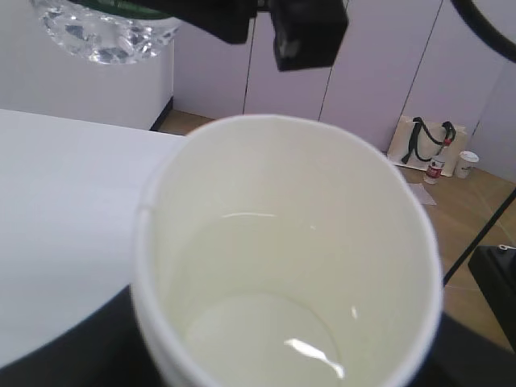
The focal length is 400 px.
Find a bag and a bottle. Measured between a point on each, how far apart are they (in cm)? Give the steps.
Bag: at (416, 141), depth ≈ 202.1 cm
Bottle: at (436, 165), depth ≈ 200.7 cm
Gap in the image plane ≈ 15.5 cm
Depth gap = 202.1 - 200.7 = 1.4 cm
Distance = √(gap in the image plane² + depth gap²) = √(15.5² + 1.4²) = 15.6 cm
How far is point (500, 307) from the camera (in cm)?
30.2
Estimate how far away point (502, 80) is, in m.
1.894
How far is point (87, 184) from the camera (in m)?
0.383
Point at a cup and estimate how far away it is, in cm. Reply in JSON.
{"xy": [468, 159], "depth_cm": 201.0}
